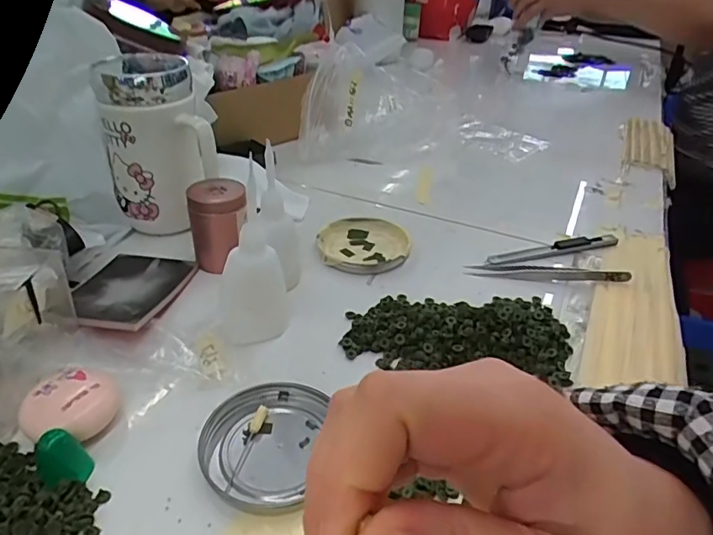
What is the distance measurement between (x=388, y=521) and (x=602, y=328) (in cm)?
31.3

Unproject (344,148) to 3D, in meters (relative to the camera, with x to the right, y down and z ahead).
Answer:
(-0.014, -0.141, 0.641)

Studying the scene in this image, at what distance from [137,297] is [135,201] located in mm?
111

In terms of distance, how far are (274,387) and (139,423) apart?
3.03 inches

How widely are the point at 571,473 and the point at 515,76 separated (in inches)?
42.16

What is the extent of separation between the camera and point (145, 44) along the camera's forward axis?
1.782ft

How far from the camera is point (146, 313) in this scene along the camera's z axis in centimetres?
36.6

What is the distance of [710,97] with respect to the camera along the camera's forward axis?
106.2cm

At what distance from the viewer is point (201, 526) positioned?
0.257m

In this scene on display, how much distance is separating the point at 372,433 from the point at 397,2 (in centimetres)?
101.7

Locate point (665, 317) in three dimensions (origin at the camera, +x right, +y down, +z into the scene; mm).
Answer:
(230, 37, 402)

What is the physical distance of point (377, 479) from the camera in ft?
0.405

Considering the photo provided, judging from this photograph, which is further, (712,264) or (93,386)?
(712,264)

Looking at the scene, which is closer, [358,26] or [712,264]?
[358,26]

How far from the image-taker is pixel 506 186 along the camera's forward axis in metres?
0.680

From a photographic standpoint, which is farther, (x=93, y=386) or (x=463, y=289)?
(x=463, y=289)

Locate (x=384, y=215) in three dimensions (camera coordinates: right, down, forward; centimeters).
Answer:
(2.9, -5.3, 55.2)

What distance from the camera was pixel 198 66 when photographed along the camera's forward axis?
564 mm

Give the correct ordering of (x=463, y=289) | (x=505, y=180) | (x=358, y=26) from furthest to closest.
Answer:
1. (x=358, y=26)
2. (x=505, y=180)
3. (x=463, y=289)

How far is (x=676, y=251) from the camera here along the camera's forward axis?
1.111 metres

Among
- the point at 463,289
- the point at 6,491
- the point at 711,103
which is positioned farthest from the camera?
the point at 711,103

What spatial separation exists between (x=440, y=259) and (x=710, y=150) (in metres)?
0.915

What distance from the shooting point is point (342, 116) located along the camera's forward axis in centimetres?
63.8
